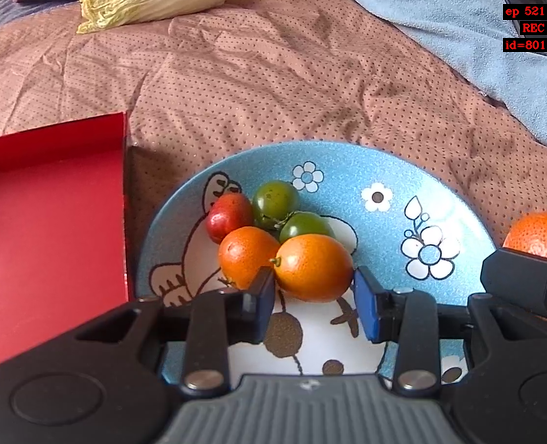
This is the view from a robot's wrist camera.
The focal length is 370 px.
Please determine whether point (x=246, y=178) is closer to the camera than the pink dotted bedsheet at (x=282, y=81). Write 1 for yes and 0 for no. 1
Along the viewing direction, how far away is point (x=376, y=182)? Looks like 24.8cm.
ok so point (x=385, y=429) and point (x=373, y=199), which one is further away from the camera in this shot Point (x=373, y=199) is the more distant one.
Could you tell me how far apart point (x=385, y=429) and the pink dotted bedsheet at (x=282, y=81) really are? Approximately 31.6cm.
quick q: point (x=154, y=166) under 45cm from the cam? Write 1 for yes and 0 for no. 1
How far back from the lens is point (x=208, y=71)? Depth: 32.5cm.
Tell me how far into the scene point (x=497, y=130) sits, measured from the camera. The camera is 29.6cm from point (x=497, y=130).
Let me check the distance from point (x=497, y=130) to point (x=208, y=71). It comes to 28.8cm.
